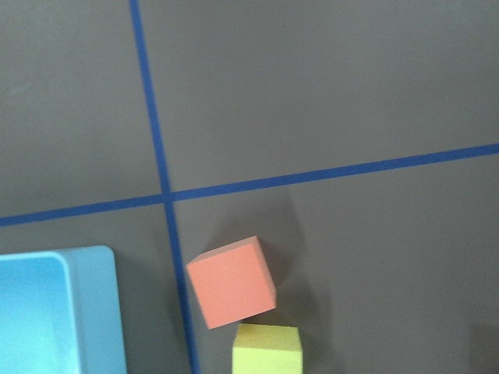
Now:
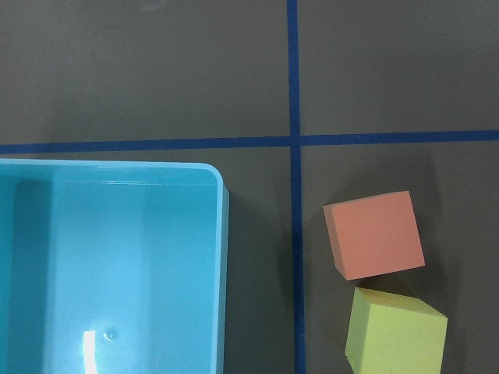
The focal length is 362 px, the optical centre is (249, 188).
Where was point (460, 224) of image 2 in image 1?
[324, 254]
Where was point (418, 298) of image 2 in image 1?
[294, 326]
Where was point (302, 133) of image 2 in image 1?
[172, 190]
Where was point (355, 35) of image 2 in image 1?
[207, 92]
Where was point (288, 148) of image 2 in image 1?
[161, 205]
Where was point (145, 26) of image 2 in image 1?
[15, 108]
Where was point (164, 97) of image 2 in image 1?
[42, 173]
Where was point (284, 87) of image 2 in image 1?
[150, 149]
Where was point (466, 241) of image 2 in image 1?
[331, 269]
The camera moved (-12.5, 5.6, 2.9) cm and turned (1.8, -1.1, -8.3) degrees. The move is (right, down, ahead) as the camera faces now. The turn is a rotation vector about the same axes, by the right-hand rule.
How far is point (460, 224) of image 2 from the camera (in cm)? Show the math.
Same point in image 1: (324, 254)
Lens distortion: small
With the camera's turn undone = (324, 254) rotated by (-1.8, 1.1, 8.3) degrees = (321, 277)
Disparity in x = 321 - 460 = -139 px
Pixels from centre = 321 - 249 = 72 px
Depth = (focal length · move right - pixels from centre · move ahead) / disparity = (362 · (-12.5) - 72 · 2.9) / (-139) = (-4525 - 208.8) / (-139) = -4733.8 / (-139) = 34.1 cm
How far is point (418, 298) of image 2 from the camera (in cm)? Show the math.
Same point in image 1: (294, 326)
Lens distortion: small
With the camera's turn undone = (294, 326) rotated by (-1.8, 1.1, 8.3) degrees = (280, 345)
Disparity in x = 280 - 418 = -138 px
Pixels from centre = 280 - 249 = 31 px
Depth = (focal length · move right - pixels from centre · move ahead) / disparity = (362 · (-12.5) - 31 · 2.9) / (-138) = (-4525 - 89.9) / (-138) = -4614.9 / (-138) = 33.4 cm
